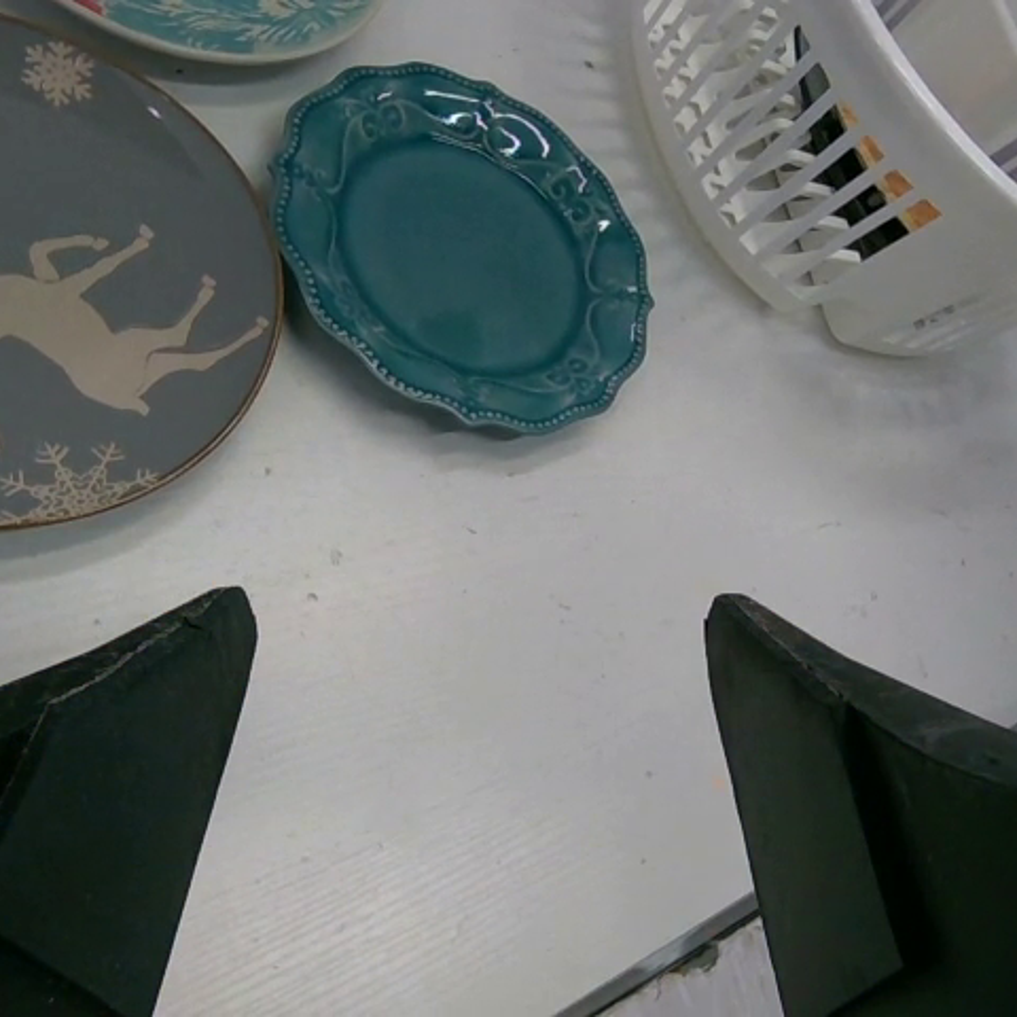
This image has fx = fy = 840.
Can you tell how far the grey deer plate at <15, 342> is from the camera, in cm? 30.6 cm
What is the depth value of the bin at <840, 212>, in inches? 18.4 in
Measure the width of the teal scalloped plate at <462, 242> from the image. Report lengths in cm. 20.2 cm
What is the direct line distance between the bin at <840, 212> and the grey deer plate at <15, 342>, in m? 0.418 m
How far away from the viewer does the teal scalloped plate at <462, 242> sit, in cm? 42.4 cm
